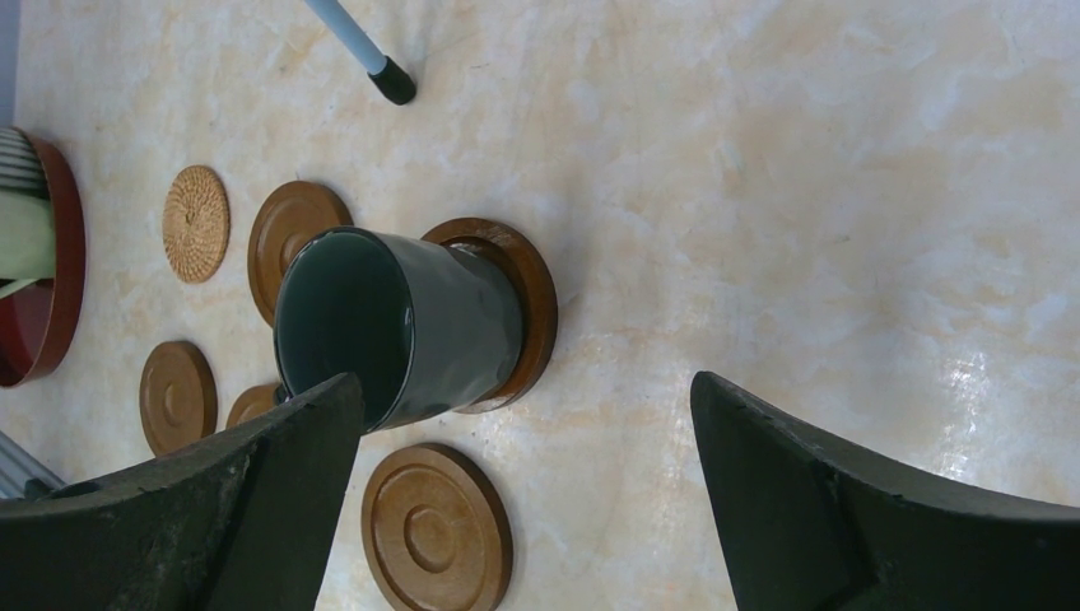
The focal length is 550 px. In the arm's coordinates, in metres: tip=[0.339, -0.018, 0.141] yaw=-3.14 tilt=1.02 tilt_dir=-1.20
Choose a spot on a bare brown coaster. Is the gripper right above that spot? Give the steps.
Bare brown coaster: at (433, 522)
Where the gripper would land: (668, 365)
Error right in the image ~ -0.142 m
Error up in the image ~ -0.098 m
Image right, in the arm's axes = (cos(yaw), sin(yaw)) = (cos(-3.14), sin(-3.14)) = (-1.000, -0.002)
Image up, in the arm's axes = (-sin(yaw), cos(yaw)) = (0.002, -1.000)
Move = error right * image right + error up * image up = -0.142 * (-1.000, -0.002) + (-0.098) * (0.002, -1.000) = (0.142, 0.098) m
Goal = tip + move = (0.339, -0.018) + (0.142, 0.098) = (0.481, 0.080) m
Distance to move = sqrt(0.142**2 + 0.098**2) = 0.173 m
Lined up (within 0.02 m)? 0.173 >= 0.02, so no
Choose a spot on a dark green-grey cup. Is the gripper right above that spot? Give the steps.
Dark green-grey cup: at (366, 287)
Where the gripper would land: (668, 365)
Error right in the image ~ -0.138 m
Error up in the image ~ 0.037 m
Image right, in the arm's axes = (cos(yaw), sin(yaw)) = (cos(-3.14), sin(-3.14)) = (-1.000, -0.002)
Image up, in the arm's axes = (-sin(yaw), cos(yaw)) = (0.002, -1.000)
Move = error right * image right + error up * image up = -0.138 * (-1.000, -0.002) + 0.037 * (0.002, -1.000) = (0.138, -0.037) m
Goal = tip + move = (0.339, -0.018) + (0.138, -0.037) = (0.477, -0.055) m
Distance to move = sqrt(0.138**2 + (-0.037)**2) = 0.143 m
Lined up (within 0.02 m)? 0.143 >= 0.02, so no
